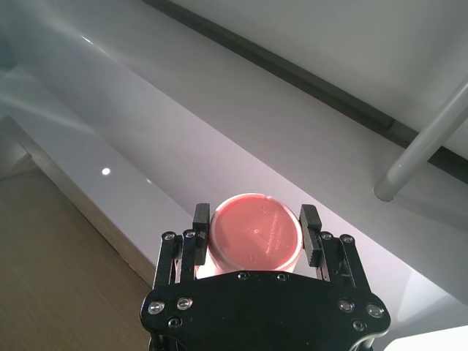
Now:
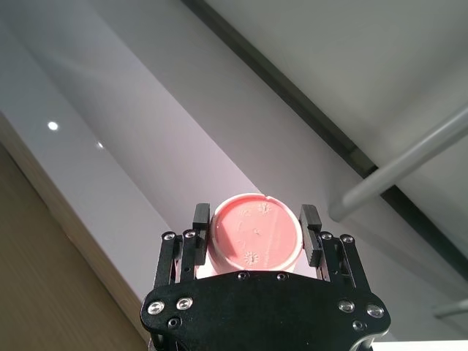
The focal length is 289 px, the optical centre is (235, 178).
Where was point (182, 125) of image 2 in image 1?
[208, 138]
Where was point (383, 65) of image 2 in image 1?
[399, 25]
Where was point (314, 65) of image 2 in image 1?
[326, 48]
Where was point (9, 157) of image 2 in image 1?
[71, 203]
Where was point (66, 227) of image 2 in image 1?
[128, 257]
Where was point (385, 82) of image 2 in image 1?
[406, 43]
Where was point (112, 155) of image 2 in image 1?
[156, 183]
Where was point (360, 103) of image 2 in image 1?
[384, 72]
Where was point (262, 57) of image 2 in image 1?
[274, 55]
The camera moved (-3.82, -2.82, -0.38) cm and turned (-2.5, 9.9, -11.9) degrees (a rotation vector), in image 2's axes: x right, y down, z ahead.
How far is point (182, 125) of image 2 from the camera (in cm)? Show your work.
Match in image 1: (208, 138)
Lens distortion: small
Corrected for the turn = (208, 138) rotated by (2.5, -9.9, 11.9) degrees = (167, 114)
Parallax in x = 167 - 182 = -15 px
Pixels from centre = 167 - 235 = -68 px
Depth = (focal length * move right - pixels from centre * move ahead) / parallax = (289 * (-3.82) - (-68) * (-0.38)) / (-15) = (-1103.98 - 25.84) / (-15) = -1129.82 / (-15) = 75.3 cm
